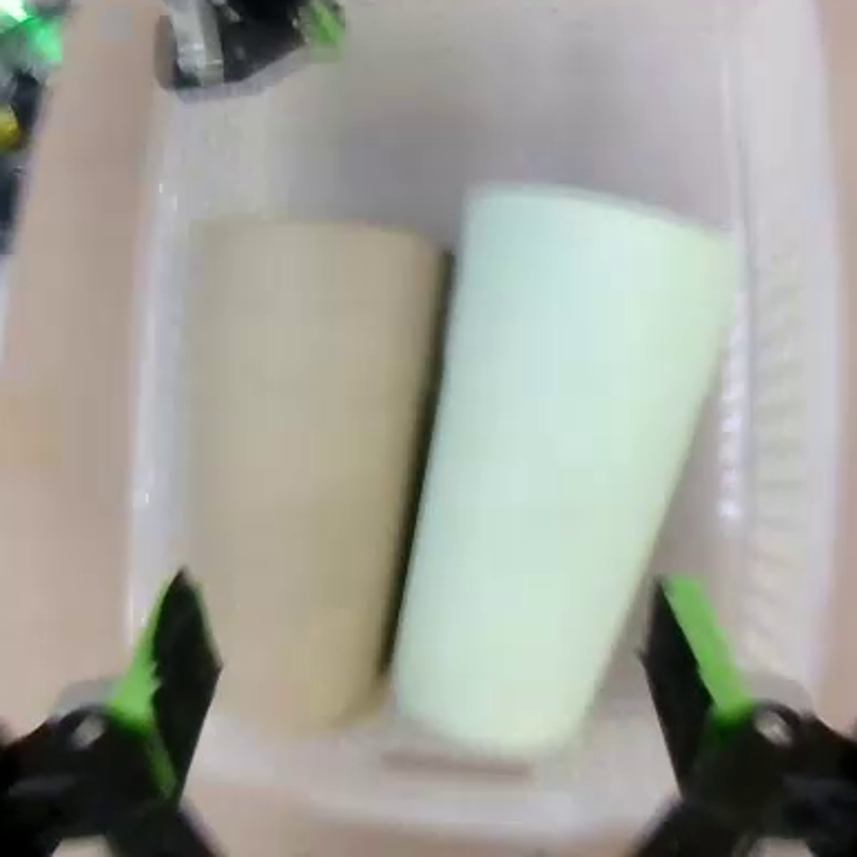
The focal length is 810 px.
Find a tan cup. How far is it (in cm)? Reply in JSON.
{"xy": [315, 315], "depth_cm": 21.7}
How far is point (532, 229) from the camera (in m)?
0.199
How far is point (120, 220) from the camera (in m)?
0.363
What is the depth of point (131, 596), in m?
0.323
